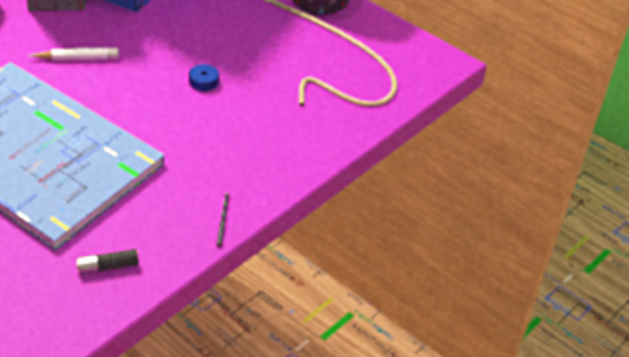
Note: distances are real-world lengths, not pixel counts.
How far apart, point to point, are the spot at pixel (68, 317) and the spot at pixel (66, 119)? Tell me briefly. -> I get 0.224 m.
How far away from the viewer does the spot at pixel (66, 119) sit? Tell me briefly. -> That's 1.033 m.
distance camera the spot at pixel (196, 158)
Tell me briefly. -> It's 1.031 m away.
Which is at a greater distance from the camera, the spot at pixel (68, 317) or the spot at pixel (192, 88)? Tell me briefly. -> My answer is the spot at pixel (192, 88).
